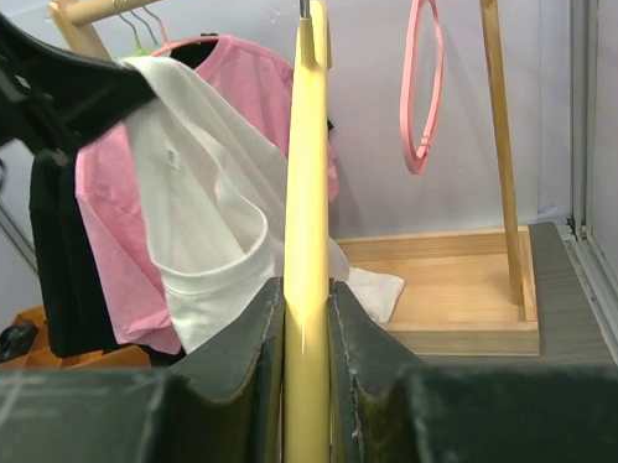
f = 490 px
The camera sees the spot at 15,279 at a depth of 111.1 cm.
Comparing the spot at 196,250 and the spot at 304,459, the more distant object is the spot at 196,250.
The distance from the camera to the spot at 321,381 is 11.0 cm.
